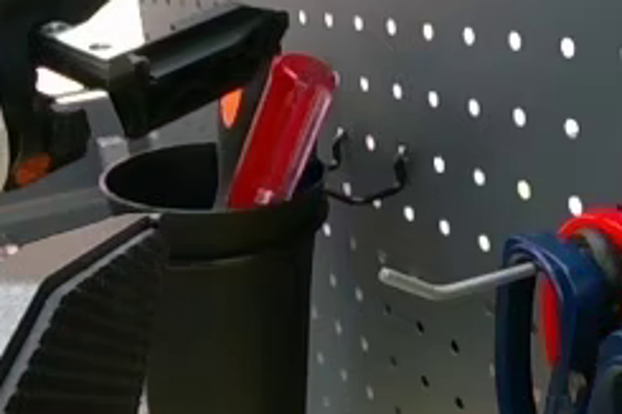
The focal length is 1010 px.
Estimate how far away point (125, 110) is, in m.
0.303
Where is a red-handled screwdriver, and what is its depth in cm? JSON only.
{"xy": [277, 125], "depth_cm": 34.5}
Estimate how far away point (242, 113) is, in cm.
36.3
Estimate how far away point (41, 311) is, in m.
0.078
